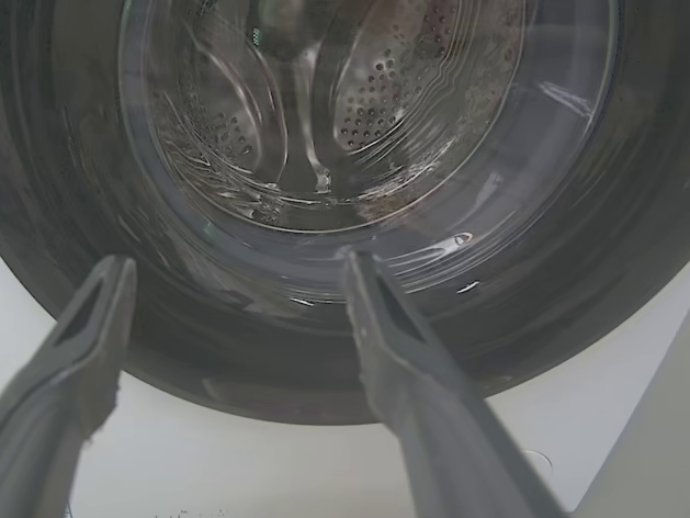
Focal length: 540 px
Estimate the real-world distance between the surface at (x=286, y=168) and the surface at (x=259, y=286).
approximately 9.5 cm
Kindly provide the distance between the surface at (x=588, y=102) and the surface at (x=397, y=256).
approximately 16.6 cm
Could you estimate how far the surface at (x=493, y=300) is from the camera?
approximately 41.5 cm
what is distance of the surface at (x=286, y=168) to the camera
approximately 41.3 cm
